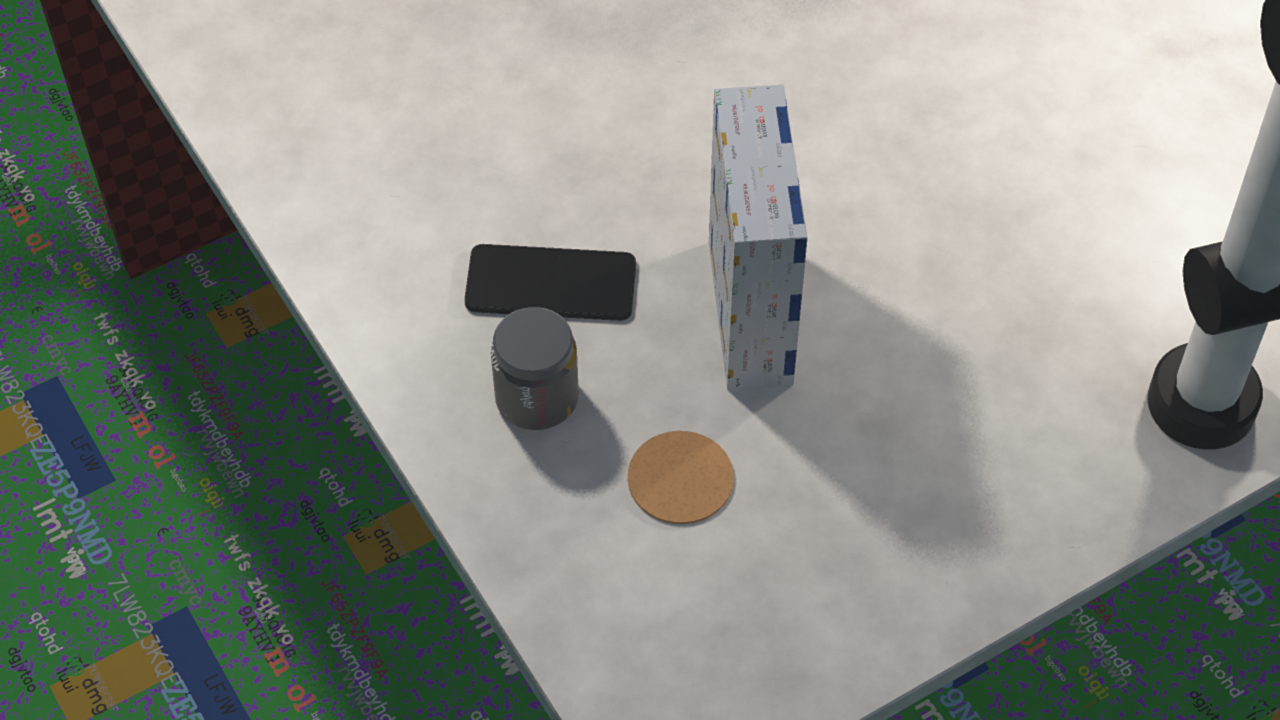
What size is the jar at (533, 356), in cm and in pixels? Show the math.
Actual size ≈ 11.1 cm
Edge pixels: (531, 307), (537, 429)
Size in pixels = √((537 − 531)² + (429 − 307)²) = 122 px
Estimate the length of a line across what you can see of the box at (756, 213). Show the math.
Actual size ≈ 27.6 cm
Edge pixels: (748, 87), (768, 386)
Size in pixels = √((768 − 748)² + (386 − 87)²) = 300 px
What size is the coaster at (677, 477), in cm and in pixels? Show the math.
Actual size ≈ 9.3 cm
Edge pixels: (628, 477), (733, 477)
Size in pixels = 733 − 628 = 105 px
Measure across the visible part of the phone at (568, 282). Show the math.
Actual size ≈ 15.5 cm
Edge pixels: (467, 277), (633, 286)
Size in pixels = √((633 − 467)² + (286 − 277)²) = 166 px
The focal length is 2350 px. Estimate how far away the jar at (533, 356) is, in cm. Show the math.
Distance from the camera = focal length × actual size / size in pixels = 2350 × 11.1 / 122 = 213.8 cm
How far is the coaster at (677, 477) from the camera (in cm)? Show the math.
Distance from the camera = focal length × actual size / size in pixels = 2350 × 9.3 / 105 = 208.1 cm
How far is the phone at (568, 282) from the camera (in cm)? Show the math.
Distance from the camera = focal length × actual size / size in pixels = 2350 × 15.5 / 166 = 219.4 cm
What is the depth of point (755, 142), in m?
1.999
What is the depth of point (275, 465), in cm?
296.1
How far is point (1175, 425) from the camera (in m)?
2.076
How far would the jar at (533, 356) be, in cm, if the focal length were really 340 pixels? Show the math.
Distance from the camera = focal length × actual size / size in pixels = 340 × 11.1 / 122 = 30.9 cm
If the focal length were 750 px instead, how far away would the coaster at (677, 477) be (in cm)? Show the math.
Distance from the camera = focal length × actual size / size in pixels = 750 × 9.3 / 105 = 66.4 cm
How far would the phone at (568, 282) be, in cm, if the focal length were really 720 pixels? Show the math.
Distance from the camera = focal length × actual size / size in pixels = 720 × 15.5 / 166 = 67.2 cm
